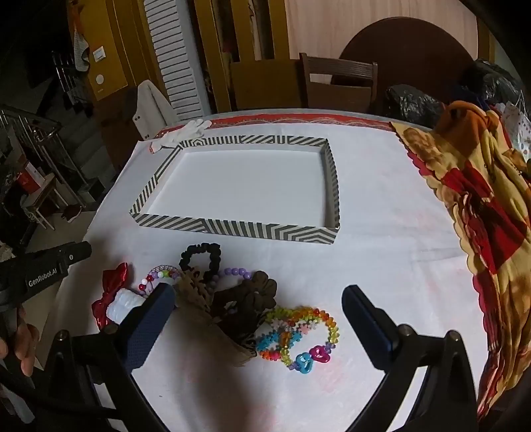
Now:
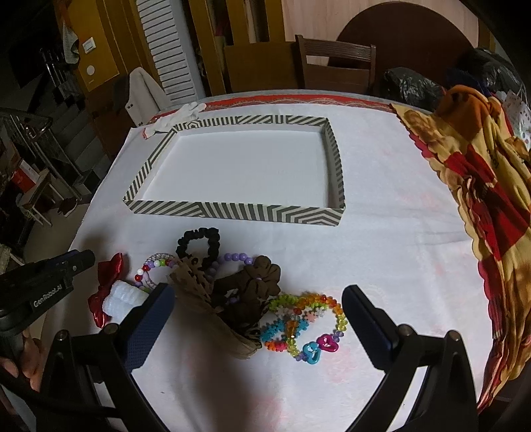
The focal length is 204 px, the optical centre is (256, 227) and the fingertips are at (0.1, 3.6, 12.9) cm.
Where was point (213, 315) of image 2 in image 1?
[213, 325]
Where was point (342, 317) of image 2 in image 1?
[334, 330]
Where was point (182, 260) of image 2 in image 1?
[184, 272]
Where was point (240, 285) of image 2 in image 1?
[238, 298]
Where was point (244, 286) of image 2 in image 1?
[242, 299]
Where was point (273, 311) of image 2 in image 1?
[268, 323]
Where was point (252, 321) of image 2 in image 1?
[249, 331]
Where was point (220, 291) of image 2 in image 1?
[220, 303]
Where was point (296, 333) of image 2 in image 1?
[290, 344]
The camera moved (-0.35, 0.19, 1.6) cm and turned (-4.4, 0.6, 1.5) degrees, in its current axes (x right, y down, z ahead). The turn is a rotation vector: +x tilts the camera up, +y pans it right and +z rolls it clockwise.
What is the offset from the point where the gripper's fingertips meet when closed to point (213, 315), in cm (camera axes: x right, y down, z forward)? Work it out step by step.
Same point in image 1: (213, 325)
Lens distortion: too large to triangulate
Estimated depth ≈ 18.1 cm
Right of the camera ≈ -4.1 cm
Down from the camera ≈ 8.5 cm
From the fingertips = (right, down, depth) − fingertips = (-4.1, 8.5, 18.1) − (0.1, 3.6, 12.9) = (-4.2, 4.9, 5.2) cm
Between the fingers? no
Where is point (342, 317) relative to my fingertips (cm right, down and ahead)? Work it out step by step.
Same point in image 1: (334, 330)
Lens distortion: too large to triangulate
Estimated depth ≈ 18.9 cm
Right of the camera ≈ 9.3 cm
Down from the camera ≈ 9.6 cm
From the fingertips = (right, down, depth) − fingertips = (9.3, 9.6, 18.9) − (0.1, 3.6, 12.9) = (9.2, 6.0, 6.0) cm
Between the fingers? no
